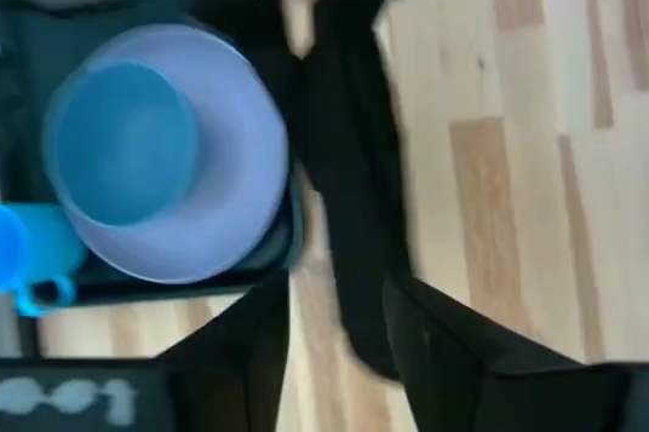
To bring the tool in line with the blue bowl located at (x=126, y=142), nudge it left.
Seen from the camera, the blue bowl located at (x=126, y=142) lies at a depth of 399 millimetres.
